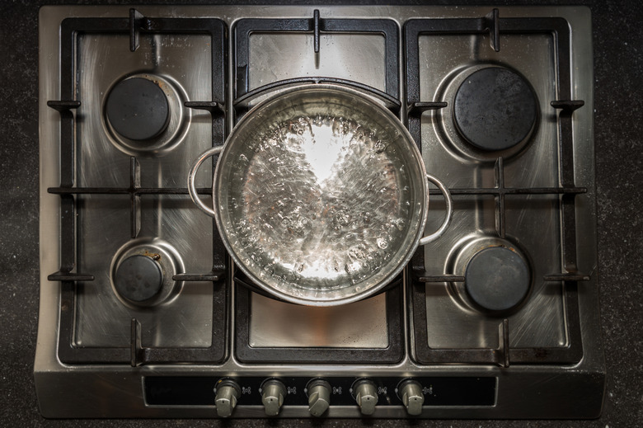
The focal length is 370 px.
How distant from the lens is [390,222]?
600 mm

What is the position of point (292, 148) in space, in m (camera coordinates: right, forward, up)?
(-0.05, 0.61, 0.11)

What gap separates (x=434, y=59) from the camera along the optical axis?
2.14 feet

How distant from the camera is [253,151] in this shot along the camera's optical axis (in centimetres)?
60

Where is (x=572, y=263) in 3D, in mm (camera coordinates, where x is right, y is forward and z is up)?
(436, 640, -86)

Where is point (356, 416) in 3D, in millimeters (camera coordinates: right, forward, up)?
(62, 654, -360)

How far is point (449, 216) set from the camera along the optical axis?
562 millimetres

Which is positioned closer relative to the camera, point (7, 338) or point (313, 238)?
point (313, 238)

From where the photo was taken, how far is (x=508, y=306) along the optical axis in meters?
0.62

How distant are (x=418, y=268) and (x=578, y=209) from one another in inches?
12.1

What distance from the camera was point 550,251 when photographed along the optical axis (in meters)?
0.65

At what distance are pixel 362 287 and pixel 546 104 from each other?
46 centimetres

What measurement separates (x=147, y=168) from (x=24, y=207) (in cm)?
29

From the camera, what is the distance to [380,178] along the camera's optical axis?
1.97 ft

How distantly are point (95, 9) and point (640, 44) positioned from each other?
3.34 ft

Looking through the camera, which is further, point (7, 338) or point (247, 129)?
point (7, 338)

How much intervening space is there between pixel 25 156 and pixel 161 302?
15.9 inches

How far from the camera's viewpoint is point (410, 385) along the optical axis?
630mm

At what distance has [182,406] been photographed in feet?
2.15

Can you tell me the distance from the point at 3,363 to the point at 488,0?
116 cm
